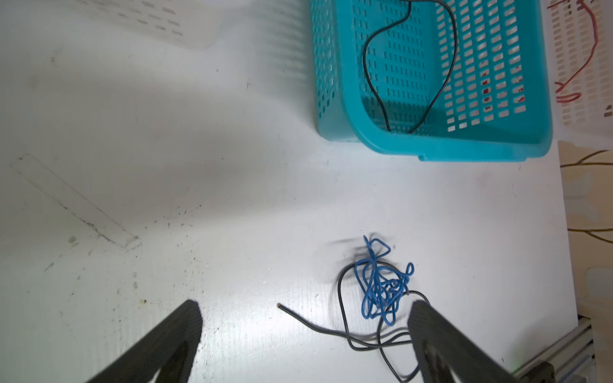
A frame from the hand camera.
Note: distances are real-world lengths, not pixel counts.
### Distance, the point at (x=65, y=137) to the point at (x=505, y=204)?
Around 563 mm.

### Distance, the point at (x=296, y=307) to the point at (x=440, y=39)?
Around 375 mm.

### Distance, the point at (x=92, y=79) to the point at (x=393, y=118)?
Around 295 mm.

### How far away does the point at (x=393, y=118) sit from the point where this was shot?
Around 274 mm.

